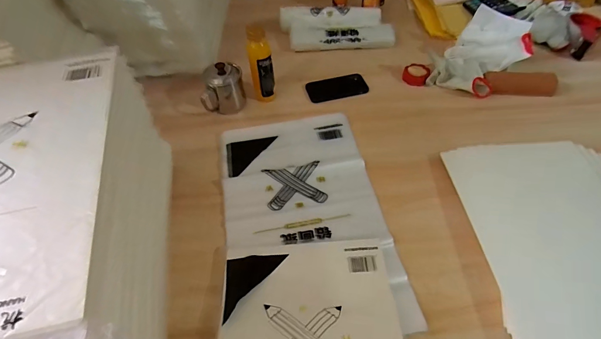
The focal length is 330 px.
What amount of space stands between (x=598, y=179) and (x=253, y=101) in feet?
2.299

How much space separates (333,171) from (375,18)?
531 millimetres

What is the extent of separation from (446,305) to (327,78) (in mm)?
573

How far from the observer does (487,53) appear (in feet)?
2.576

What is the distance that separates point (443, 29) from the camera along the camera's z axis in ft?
3.097

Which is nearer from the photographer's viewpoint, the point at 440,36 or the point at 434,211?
the point at 434,211

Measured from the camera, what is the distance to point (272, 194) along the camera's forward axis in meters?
0.632

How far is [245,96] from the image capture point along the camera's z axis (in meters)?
0.798

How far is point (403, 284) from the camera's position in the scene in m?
0.509

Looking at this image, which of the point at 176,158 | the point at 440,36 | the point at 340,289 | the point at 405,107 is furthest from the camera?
the point at 440,36

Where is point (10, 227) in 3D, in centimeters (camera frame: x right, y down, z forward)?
(-25.3, 5.1, 28.7)

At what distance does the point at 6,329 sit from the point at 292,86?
69.4 cm

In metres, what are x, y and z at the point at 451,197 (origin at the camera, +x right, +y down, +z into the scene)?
(0.275, 0.051, 0.597)

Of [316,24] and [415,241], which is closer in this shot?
[415,241]

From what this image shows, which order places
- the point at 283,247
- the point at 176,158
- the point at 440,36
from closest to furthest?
1. the point at 283,247
2. the point at 176,158
3. the point at 440,36

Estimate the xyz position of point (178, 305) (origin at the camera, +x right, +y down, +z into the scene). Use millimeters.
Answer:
(-186, 208, 503)

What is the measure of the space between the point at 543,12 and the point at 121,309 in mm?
1151

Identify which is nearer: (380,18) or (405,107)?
(405,107)

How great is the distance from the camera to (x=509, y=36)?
0.788 m

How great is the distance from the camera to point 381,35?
89.6 centimetres

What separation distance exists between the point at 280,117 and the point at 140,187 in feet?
1.299

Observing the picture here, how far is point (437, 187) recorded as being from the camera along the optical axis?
618 mm

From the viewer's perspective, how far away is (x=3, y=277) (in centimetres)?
26.2
